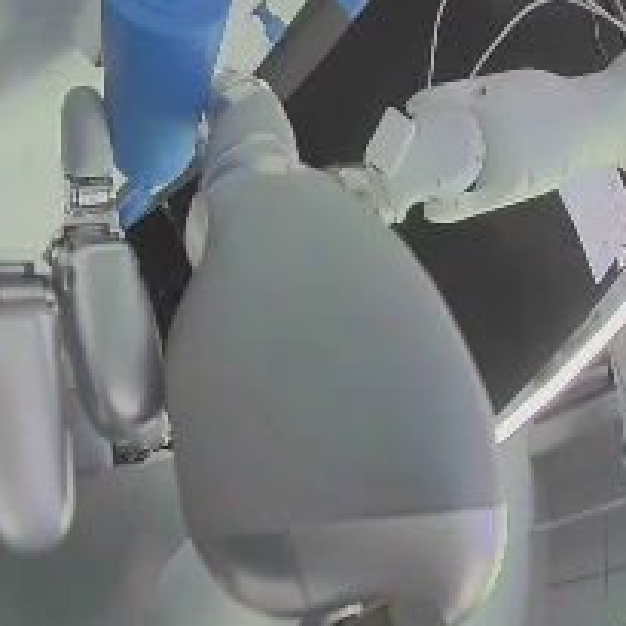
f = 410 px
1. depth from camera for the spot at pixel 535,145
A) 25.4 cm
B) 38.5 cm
B)
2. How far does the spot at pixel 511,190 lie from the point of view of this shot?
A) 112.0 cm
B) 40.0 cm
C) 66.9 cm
B)
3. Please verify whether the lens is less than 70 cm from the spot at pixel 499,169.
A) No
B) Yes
B)
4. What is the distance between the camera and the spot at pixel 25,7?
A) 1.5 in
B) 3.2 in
B)
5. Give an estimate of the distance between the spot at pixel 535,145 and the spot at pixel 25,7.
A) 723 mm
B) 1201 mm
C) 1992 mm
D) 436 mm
D)
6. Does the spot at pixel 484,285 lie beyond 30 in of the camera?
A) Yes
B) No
A)
